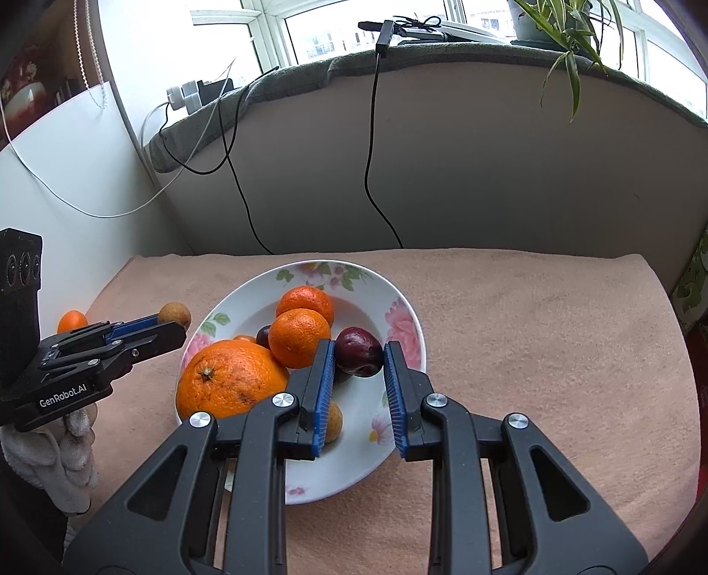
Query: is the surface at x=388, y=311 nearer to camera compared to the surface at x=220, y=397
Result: Nope
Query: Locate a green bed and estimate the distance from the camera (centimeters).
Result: I can't tell, because I don't see any green bed.
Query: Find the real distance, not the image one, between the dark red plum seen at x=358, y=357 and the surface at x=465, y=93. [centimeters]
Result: 30.3 centimeters
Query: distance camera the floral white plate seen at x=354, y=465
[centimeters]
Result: 11.1 centimeters
